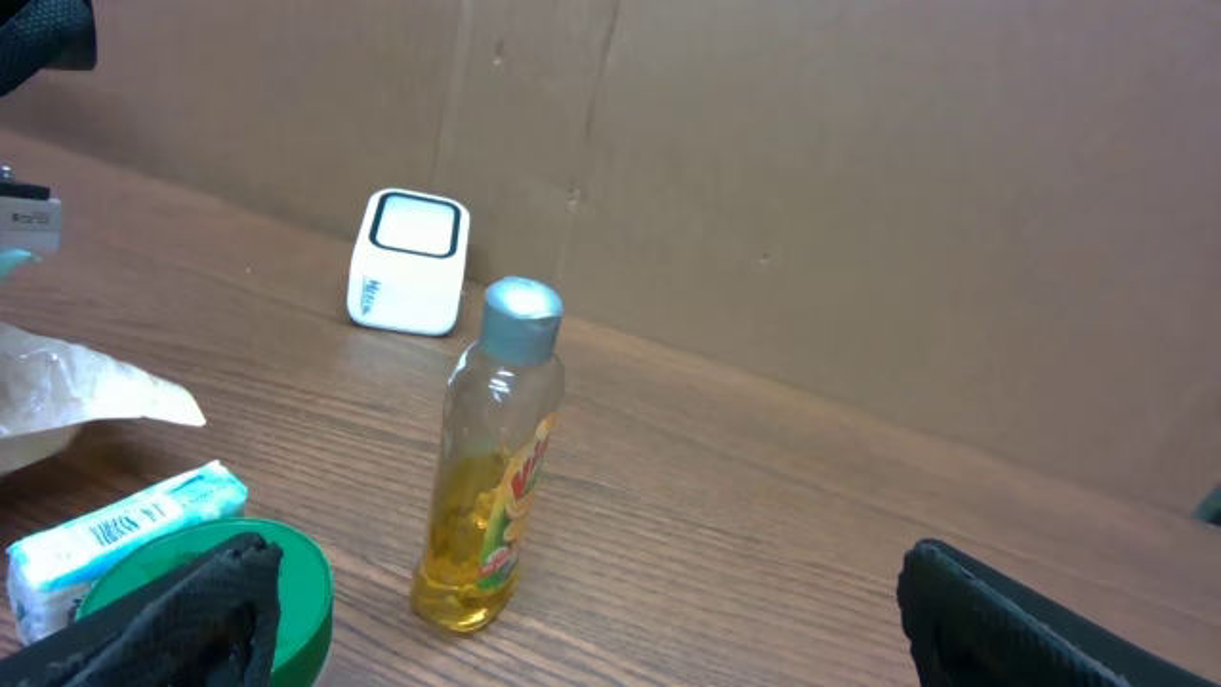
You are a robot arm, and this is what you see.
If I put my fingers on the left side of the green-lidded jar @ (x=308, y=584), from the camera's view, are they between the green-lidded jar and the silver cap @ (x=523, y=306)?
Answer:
no
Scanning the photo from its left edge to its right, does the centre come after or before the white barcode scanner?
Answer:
after
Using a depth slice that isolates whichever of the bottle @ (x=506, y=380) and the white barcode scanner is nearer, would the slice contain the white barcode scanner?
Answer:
no
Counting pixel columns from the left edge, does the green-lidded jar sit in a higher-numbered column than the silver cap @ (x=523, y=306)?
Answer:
no
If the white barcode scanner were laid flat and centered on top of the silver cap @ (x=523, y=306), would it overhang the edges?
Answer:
yes
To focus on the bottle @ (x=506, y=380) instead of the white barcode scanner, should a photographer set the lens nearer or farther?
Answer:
nearer
